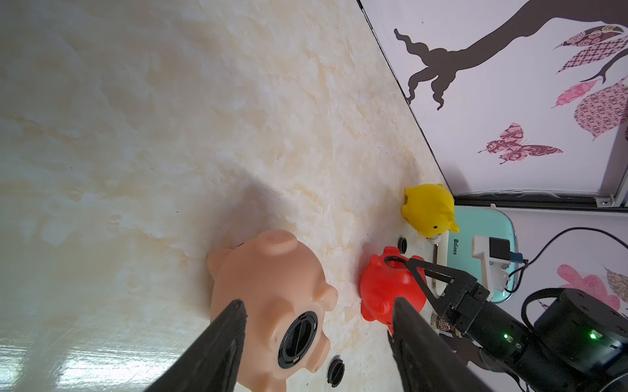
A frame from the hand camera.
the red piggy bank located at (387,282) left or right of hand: right
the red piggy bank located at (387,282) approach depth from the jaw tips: 19 cm
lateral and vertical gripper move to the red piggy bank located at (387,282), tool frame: 12 cm right, 20 cm down
